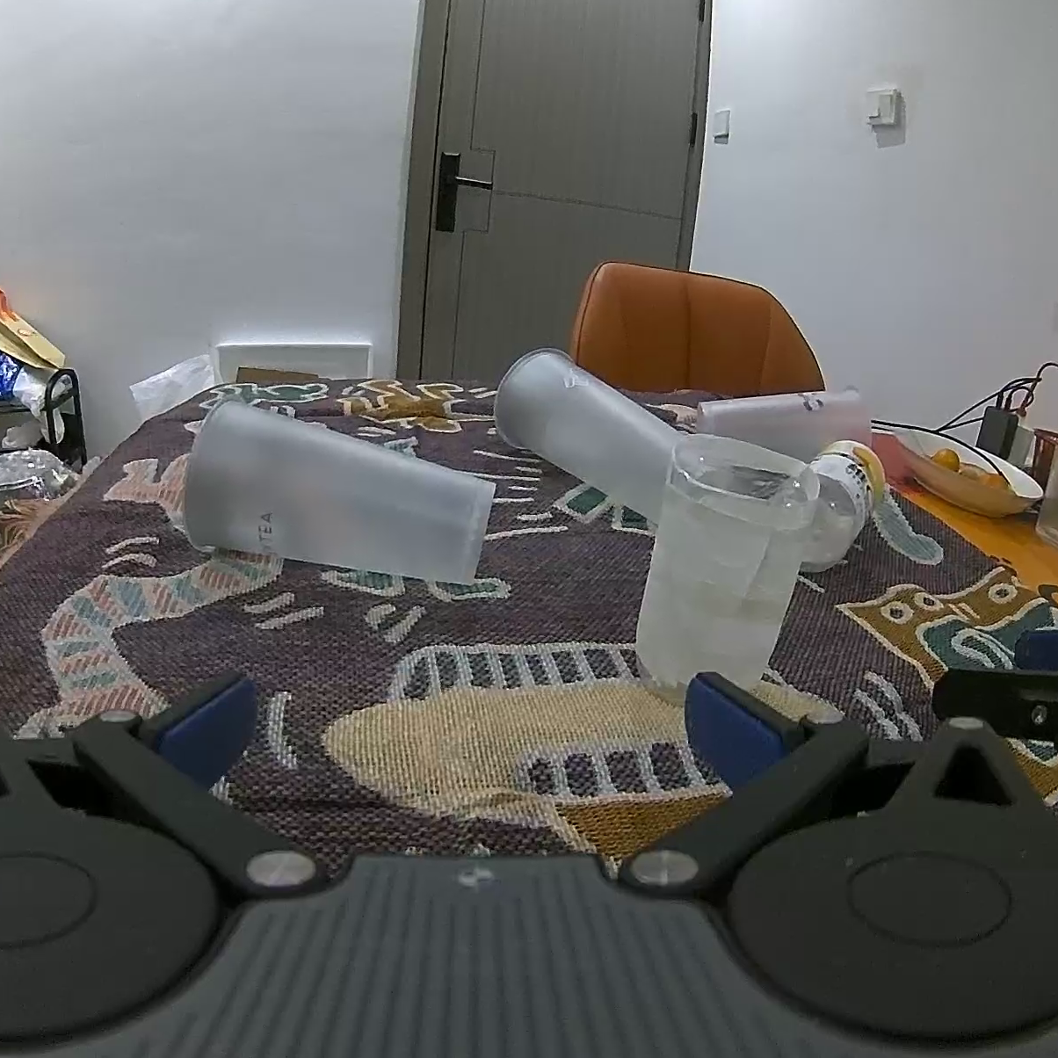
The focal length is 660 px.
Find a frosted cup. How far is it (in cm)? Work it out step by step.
Position in the image: (272, 484)
Edges: (187, 468), (486, 527)
Size in the image = sqrt((486 - 187)^2 + (527 - 468)^2) = 305 px
True size ≈ 14.8 cm
Distance from the camera = focal length * true size / size in the image = 660 * 14.8 / 305 = 32.0 cm
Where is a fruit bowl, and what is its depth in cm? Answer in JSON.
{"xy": [996, 500], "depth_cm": 51.2}
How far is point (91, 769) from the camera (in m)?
0.075
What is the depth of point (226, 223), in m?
1.572
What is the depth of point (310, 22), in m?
1.353
